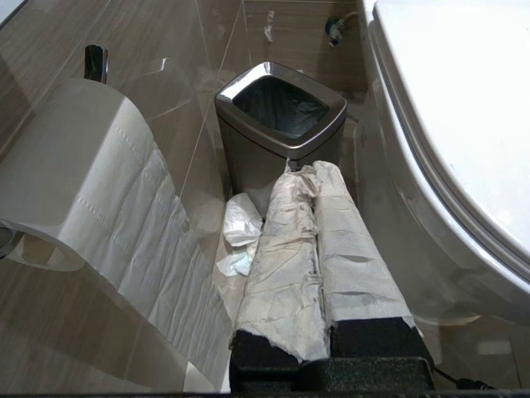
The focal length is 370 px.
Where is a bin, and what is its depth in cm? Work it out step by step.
Position in the image: (282, 114)
Edges: (228, 164), (328, 89)
Span in the image = √((328 − 228)² + (164 − 89)²) = 125 px
True span ≈ 25.5 cm
Depth = focal length × true span / span in the image = 370 × 25.5 / 125 = 75.5 cm
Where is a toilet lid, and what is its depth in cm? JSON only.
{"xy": [508, 66], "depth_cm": 47.9}
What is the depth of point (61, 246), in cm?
19.5
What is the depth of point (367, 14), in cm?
62.8
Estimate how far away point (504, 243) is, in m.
0.354
